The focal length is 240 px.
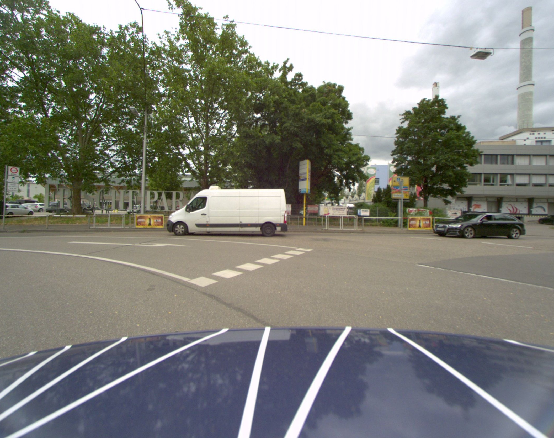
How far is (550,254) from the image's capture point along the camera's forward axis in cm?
925

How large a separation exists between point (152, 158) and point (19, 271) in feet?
75.4

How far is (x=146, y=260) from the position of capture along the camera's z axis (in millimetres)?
6826

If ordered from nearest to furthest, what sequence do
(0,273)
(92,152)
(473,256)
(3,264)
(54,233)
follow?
(0,273) → (3,264) → (473,256) → (54,233) → (92,152)

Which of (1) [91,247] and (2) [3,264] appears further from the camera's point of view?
(1) [91,247]

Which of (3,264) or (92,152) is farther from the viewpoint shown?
(92,152)

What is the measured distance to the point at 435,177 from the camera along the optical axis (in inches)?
847

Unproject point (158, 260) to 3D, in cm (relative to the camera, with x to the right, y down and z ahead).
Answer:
(-350, 121, 692)

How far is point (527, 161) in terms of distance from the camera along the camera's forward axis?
132 feet

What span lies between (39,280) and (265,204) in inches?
330

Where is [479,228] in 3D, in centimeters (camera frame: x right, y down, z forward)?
(1082, 50, 1328)

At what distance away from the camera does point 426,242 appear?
458 inches

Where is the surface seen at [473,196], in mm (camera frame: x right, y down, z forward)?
(33673, -3953, 42414)

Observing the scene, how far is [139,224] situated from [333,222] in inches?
566

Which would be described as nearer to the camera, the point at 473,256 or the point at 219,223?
the point at 473,256

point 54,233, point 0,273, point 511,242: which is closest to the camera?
point 0,273

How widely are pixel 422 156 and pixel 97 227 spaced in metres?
26.5

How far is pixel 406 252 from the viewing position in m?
9.02

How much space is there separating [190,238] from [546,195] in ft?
186

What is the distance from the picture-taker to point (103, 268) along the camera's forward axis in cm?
598

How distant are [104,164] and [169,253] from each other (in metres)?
18.1

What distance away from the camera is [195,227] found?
11532 mm

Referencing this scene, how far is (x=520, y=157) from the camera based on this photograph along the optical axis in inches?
1573
